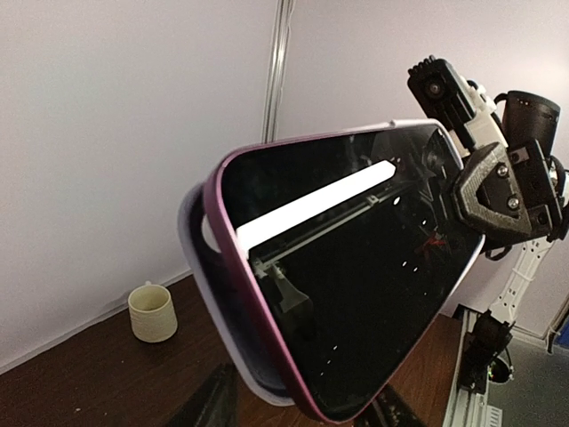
Input: Is the distance from the camera to point x=382, y=52 greater than the distance to point x=435, y=94?
Output: yes
Input: What distance is point x=372, y=200 from the camera at (millimeters)?
Output: 87 mm
Input: i need the depth for point x=83, y=408
(in millimeters)
Output: 358 mm
Input: the depth at point x=388, y=333 (millimeters)?
Output: 77 mm
Input: Under 400 mm from the camera, point x=396, y=70?
Output: no
